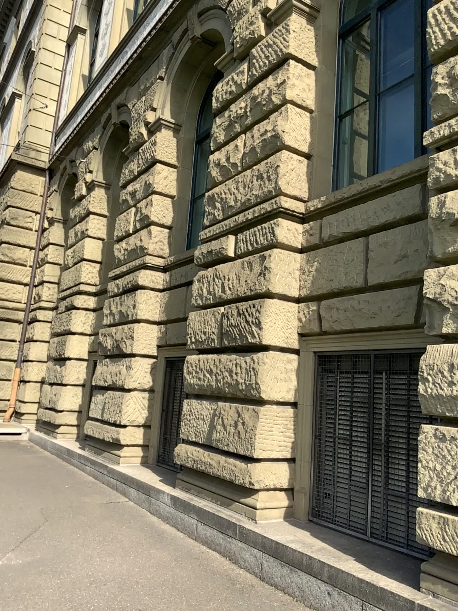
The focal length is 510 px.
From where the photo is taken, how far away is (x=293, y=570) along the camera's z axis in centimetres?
381

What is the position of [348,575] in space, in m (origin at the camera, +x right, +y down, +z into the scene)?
(0.80, 1.83, 3.39)

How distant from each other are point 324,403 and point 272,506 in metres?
1.03

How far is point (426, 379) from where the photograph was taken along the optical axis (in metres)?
3.23

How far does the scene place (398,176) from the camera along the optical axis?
424 cm

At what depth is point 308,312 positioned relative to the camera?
489cm

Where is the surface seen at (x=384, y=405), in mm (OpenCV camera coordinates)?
(1299, 889, 4270)

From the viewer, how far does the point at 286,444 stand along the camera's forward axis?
4641 mm

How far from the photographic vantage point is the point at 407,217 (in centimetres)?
410

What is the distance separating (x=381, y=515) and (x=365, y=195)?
8.79ft

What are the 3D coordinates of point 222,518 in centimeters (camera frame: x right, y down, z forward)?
(-6, 201, 472)

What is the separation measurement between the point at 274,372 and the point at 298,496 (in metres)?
1.16

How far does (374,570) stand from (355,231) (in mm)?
2672

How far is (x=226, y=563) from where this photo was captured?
427 centimetres

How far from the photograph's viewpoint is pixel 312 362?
490cm

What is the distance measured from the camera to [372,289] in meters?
4.29
